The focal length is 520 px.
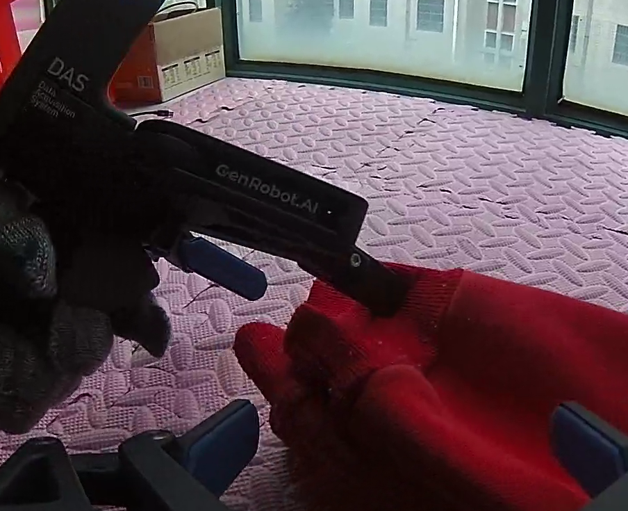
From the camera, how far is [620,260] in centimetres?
34.7

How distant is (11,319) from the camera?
0.15 m

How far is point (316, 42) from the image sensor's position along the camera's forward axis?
0.87 metres

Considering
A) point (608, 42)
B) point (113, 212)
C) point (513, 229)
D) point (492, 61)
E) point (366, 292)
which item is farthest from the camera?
point (492, 61)

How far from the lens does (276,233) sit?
0.17 metres

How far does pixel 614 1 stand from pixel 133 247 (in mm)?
684

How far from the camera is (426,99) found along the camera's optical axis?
0.72 meters

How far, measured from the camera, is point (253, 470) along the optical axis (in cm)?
22.2

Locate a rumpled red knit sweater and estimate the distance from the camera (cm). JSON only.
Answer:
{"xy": [544, 392], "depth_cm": 16.9}

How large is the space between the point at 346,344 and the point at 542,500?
0.09 metres

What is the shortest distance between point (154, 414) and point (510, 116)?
58.8 cm

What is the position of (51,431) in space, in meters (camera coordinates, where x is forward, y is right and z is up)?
(0.244, -0.147, -0.091)

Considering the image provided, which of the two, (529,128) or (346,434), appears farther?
(529,128)

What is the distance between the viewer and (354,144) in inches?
22.29

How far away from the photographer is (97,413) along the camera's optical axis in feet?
0.84

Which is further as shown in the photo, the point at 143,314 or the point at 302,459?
the point at 302,459

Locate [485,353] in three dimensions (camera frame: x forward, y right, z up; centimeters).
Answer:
(18.2, 6.3, -3.6)

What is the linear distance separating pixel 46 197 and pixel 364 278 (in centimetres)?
12.6
